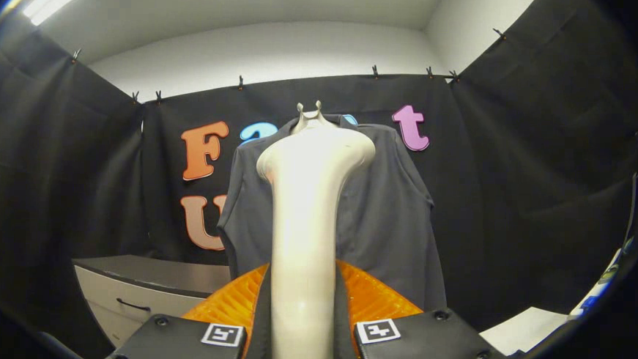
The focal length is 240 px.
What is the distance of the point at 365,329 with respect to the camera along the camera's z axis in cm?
6.9

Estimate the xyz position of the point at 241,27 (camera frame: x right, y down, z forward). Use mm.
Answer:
(-816, -1887, 2003)

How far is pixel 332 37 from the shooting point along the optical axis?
6.805 ft

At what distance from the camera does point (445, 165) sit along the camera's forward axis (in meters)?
1.164

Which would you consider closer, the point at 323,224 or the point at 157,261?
the point at 323,224

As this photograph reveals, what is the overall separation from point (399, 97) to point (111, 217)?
172.0 centimetres

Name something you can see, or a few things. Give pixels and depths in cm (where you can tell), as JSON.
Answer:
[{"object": "white cabinet", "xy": [134, 301], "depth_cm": 39.3}, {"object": "garment steamer", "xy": [306, 235], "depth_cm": 12.3}, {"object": "pale hanger", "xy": [310, 110]}, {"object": "dark shirt", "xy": [383, 213], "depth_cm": 48.2}]

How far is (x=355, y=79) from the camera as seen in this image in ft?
4.302

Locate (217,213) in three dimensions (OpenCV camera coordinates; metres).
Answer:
(-0.498, 0.201, 1.109)

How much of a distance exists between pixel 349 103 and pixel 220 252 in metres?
1.135

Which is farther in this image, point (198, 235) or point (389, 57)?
point (389, 57)

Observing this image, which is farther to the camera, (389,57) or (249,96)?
(389,57)

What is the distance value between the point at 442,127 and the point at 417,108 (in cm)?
19.3

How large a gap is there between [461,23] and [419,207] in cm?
239.6

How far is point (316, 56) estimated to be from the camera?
6.518 ft

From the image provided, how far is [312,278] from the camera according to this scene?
0.353 feet

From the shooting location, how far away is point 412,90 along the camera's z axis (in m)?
1.299

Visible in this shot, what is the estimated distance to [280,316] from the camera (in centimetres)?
9.3
